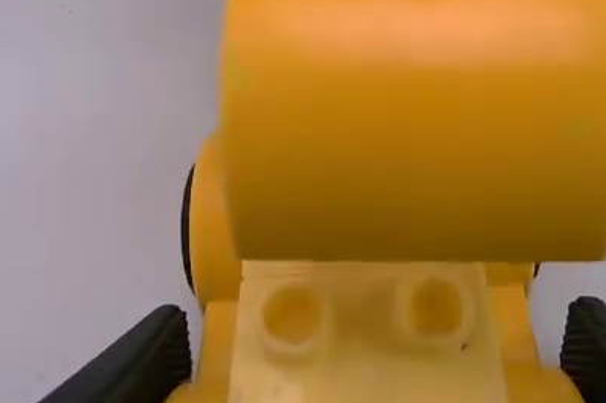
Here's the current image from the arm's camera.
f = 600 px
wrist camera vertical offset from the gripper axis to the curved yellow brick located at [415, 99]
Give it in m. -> 0.053 up
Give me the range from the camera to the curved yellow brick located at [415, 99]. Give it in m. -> 0.047
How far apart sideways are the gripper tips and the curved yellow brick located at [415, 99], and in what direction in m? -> 0.003 to the right
